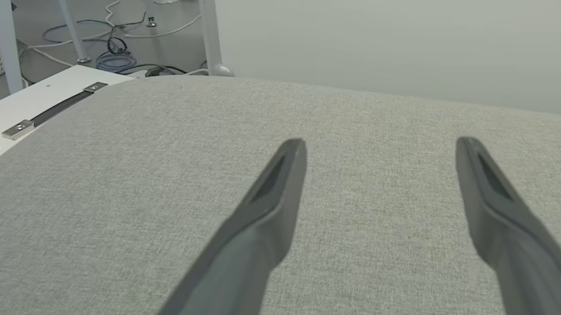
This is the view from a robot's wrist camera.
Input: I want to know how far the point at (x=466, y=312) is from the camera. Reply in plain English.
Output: The distance from the camera to the point at (x=466, y=312) is 21.0 cm.
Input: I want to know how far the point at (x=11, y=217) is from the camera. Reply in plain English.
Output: The distance from the camera to the point at (x=11, y=217) is 30.5 cm.
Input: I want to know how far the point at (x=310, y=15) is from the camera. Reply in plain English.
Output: The distance from the camera to the point at (x=310, y=15) is 63.2 cm.
